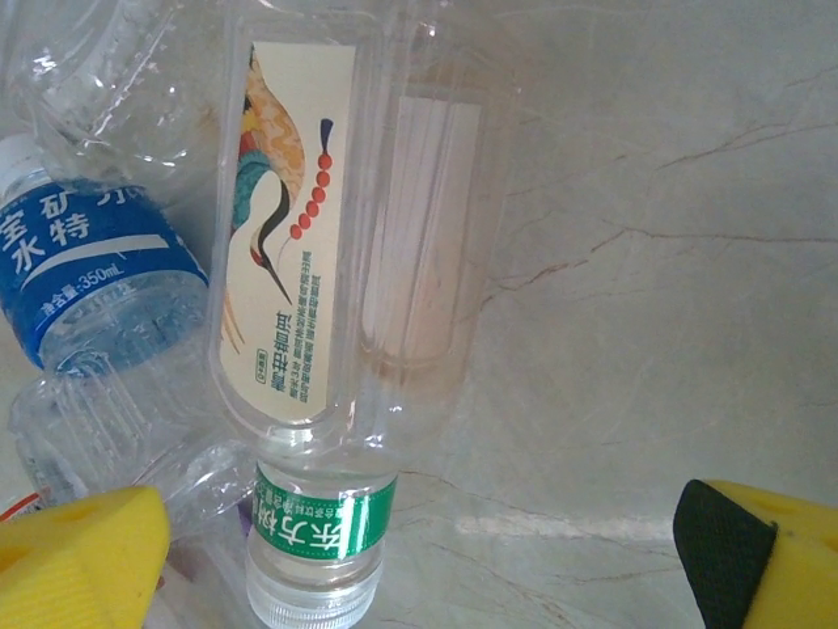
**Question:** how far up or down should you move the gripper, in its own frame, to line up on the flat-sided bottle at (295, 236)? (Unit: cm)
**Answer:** 4 cm up

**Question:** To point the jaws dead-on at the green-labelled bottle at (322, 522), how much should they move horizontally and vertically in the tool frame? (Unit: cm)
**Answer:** 2 cm left, then 3 cm down

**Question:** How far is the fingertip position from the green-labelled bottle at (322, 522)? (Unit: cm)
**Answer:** 5 cm

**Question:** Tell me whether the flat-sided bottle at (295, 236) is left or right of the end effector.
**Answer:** left

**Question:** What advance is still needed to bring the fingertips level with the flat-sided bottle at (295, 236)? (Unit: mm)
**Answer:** 31 mm

